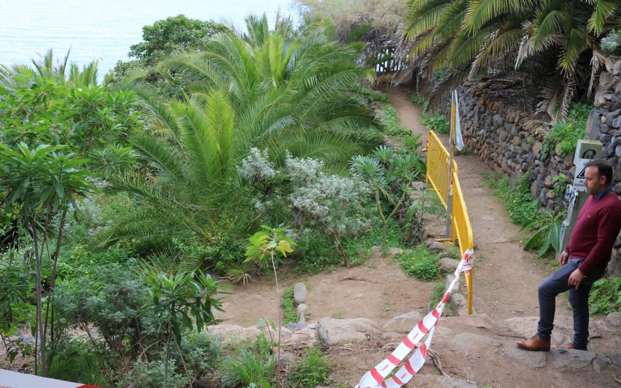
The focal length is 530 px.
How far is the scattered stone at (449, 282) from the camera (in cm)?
689.8
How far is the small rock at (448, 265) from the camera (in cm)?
772.3
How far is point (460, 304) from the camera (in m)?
6.410
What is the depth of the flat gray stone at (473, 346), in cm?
480.9
